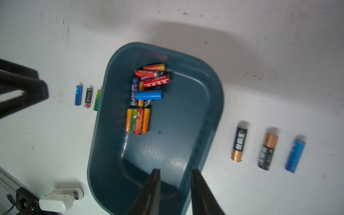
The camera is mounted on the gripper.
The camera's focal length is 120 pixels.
> My fingers vs the batteries located at 145,97: how far apart, left to right?
(1) right: 4.6 centimeters (2) left: 4.6 centimeters
(2)
> how much further forward from the fingertips to the batteries located at 145,97
(1) 12.6 centimeters (2) 7.4 centimeters
(1)
